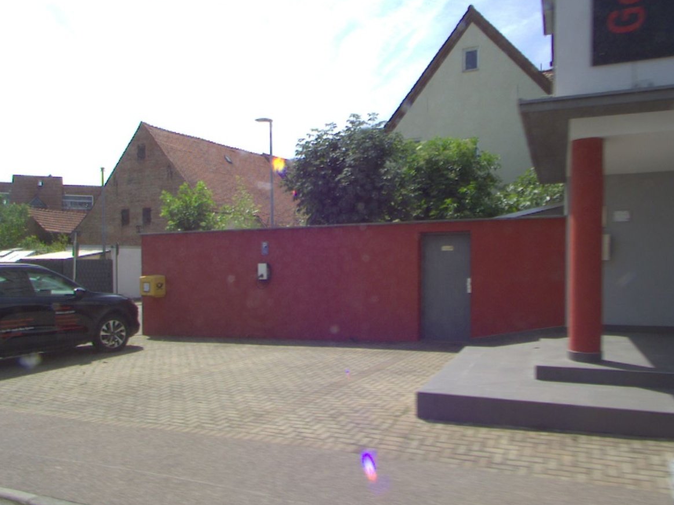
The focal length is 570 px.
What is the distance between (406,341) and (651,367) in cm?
486

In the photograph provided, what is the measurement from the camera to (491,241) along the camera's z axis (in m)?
9.66

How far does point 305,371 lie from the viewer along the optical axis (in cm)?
814

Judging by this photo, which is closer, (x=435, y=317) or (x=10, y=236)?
(x=435, y=317)

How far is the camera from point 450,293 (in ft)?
33.5

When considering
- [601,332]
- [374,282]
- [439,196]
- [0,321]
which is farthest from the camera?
[439,196]

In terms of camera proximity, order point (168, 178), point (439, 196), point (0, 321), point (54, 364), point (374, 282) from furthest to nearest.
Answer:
point (168, 178), point (439, 196), point (374, 282), point (54, 364), point (0, 321)

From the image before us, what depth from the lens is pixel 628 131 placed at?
597cm

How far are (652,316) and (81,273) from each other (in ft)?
78.1

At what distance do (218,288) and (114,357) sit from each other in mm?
3130

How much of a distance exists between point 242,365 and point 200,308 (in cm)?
440

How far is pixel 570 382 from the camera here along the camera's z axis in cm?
579

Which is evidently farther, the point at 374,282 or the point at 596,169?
the point at 374,282

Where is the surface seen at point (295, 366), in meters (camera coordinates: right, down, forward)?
(-0.62, 1.64, 8.43)

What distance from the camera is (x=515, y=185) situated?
16.7 metres

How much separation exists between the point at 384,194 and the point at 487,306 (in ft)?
15.9

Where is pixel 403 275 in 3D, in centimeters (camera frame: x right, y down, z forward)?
(121, 40, 1043)

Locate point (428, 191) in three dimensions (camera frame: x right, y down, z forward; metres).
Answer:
(2.71, -1.74, 17.14)

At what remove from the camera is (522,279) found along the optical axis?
9.42 metres

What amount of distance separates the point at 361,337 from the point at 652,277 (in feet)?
16.0

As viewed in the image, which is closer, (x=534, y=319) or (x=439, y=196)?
(x=534, y=319)

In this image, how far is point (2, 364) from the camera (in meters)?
9.34

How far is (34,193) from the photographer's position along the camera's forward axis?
7697cm
